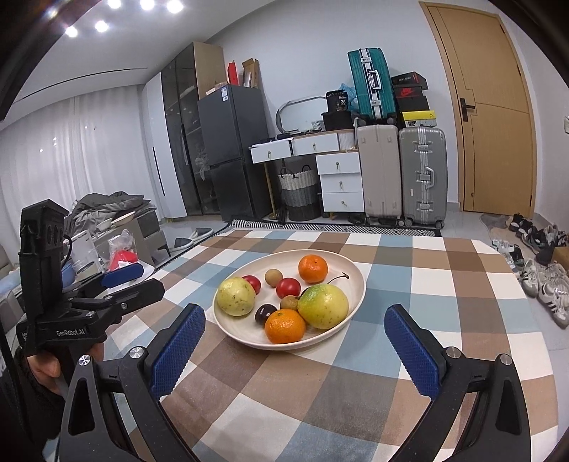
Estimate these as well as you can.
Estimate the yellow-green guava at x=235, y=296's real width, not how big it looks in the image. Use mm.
57 millimeters.
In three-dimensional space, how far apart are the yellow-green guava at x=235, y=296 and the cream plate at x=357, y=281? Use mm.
178 millimeters.
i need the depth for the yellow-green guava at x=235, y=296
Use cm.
28.6 centimeters.
